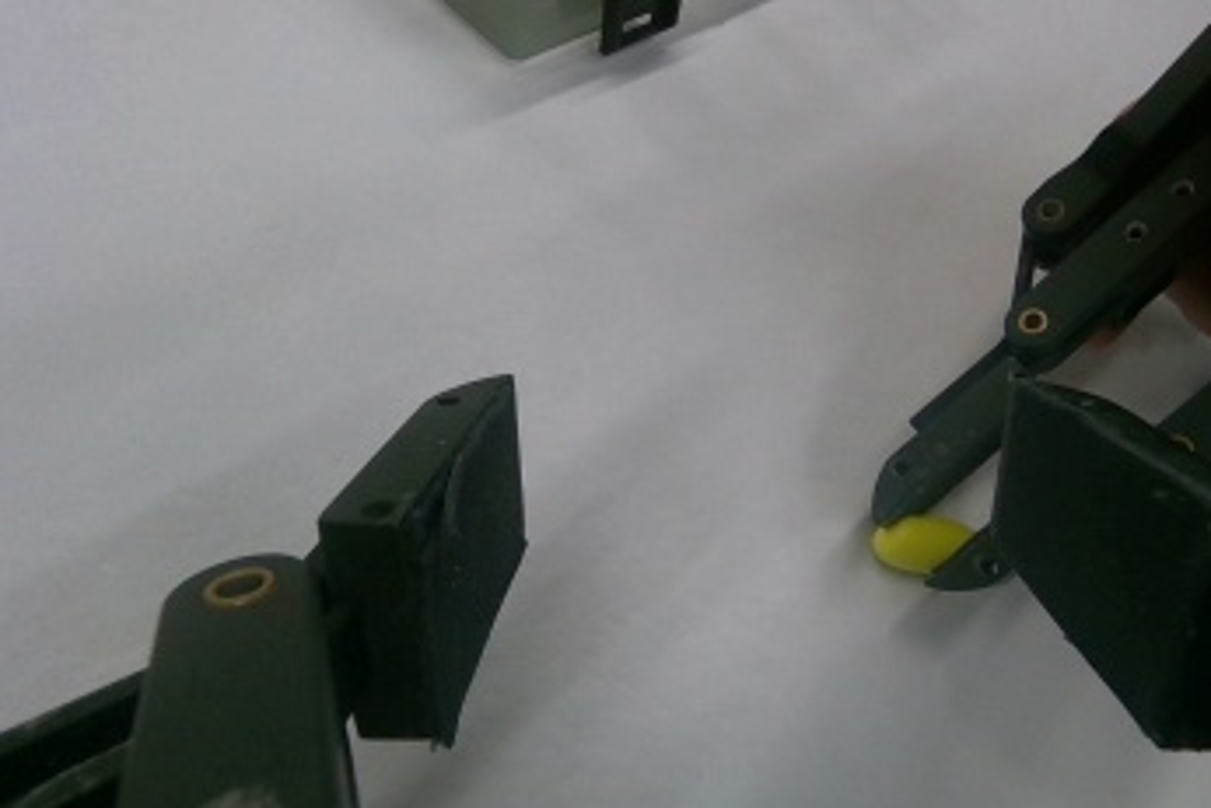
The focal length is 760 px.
**Question:** What's the real length of the yellow foam earplug, longest dimension?
**Answer:** It comes to about 1.7 cm.

**Question:** How wide is the yellow foam earplug, so I know how far to open the claw?
**Answer:** About 1.1 cm across.

**Question:** Give me the depth of the yellow foam earplug.
**Answer:** 15.3 cm.

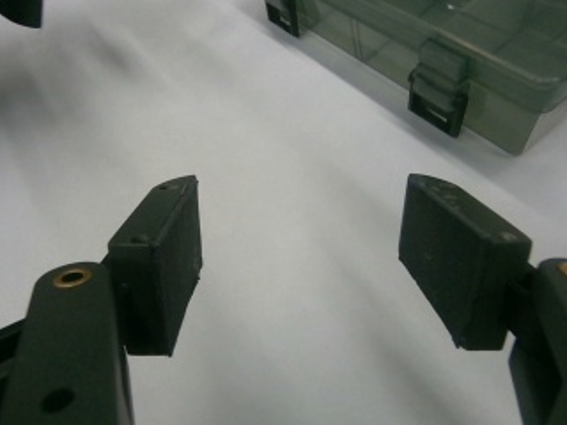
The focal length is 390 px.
**Question:** How wide is the black latch at pixel (438, 101), so I know how far to open the claw?
**Answer:** About 2.5 cm across.

**Question:** Give me the depth of the box.
**Answer:** 13.7 cm.

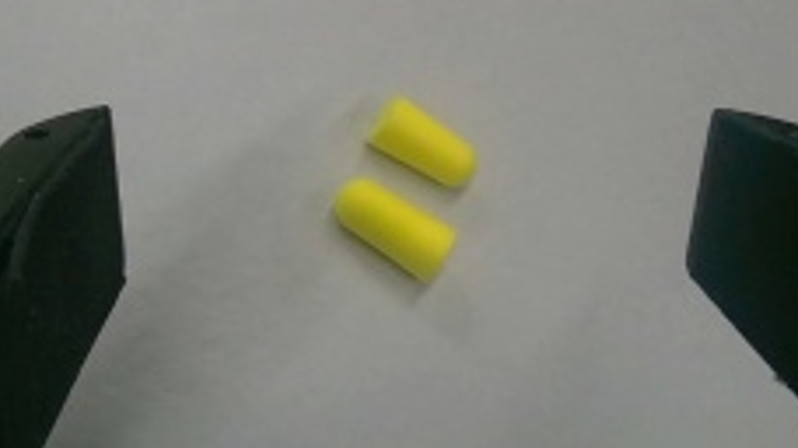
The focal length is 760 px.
**Question:** Give me the depth of the yellow foam earplug at pixel (407, 236).
**Answer:** 15.3 cm.

